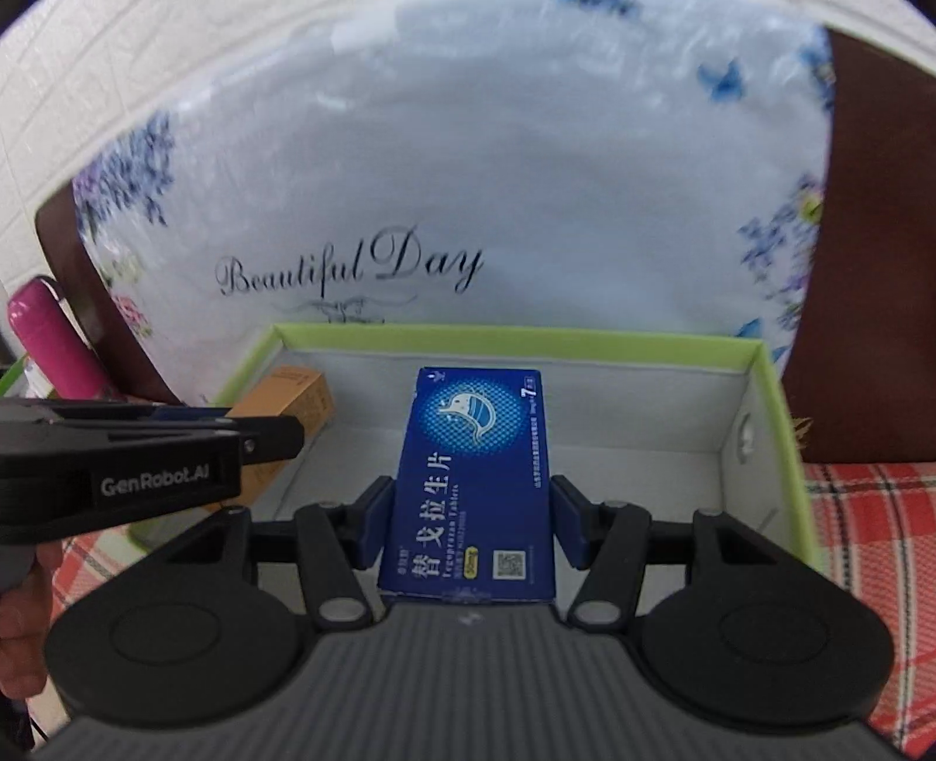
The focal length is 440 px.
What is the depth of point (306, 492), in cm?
26.7
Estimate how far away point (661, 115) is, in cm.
12.9
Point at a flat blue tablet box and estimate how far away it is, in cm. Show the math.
Location: (478, 486)
Edge pixels: (394, 483), (549, 488)
Apparent size = √((549 − 394)² + (488 − 483)²) = 155 px
Real size ≈ 4.8 cm
Distance = focal length × real size / apparent size = 440 × 4.8 / 155 = 13.6 cm
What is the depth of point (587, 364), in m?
0.207
